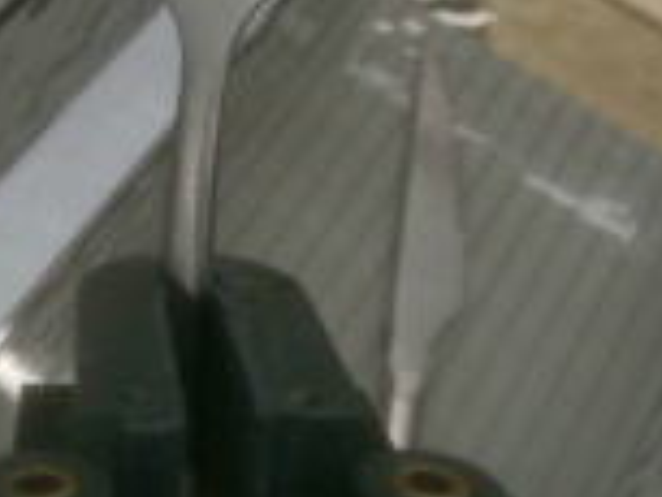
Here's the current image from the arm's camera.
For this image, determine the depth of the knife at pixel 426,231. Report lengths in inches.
About 12.1 inches

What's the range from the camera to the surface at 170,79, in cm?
About 30.3 centimetres

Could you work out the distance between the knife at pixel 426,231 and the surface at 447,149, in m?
About 0.031 metres

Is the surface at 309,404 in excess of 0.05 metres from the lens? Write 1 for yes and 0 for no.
1

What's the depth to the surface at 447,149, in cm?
About 32.2 centimetres

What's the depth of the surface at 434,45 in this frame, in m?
About 0.338 metres

